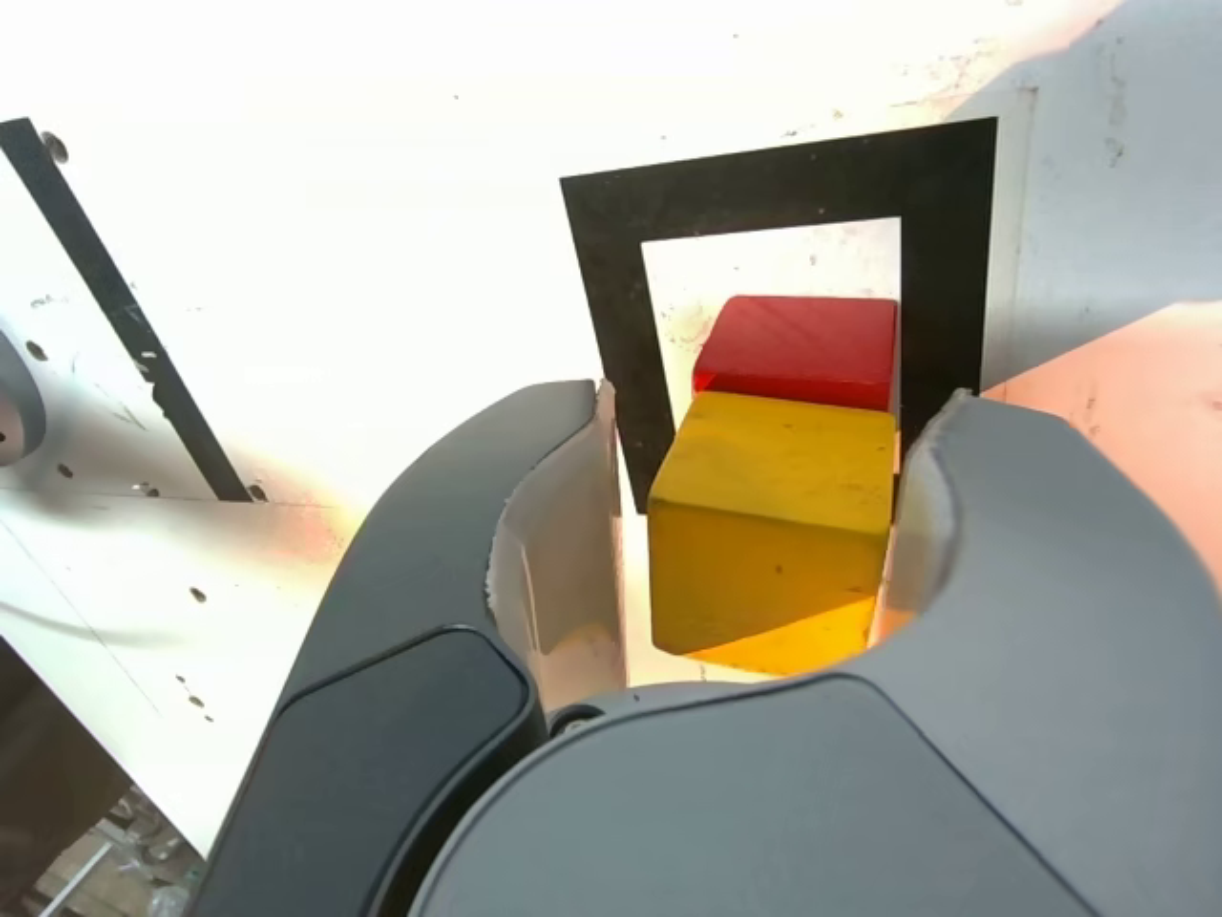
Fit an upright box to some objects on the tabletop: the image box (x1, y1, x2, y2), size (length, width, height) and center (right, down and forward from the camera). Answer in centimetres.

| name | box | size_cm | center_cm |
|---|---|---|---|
| red cube | [693, 296, 897, 411] | [3.9, 0.7, 4.2] | [4.3, -2.7, 16.7] |

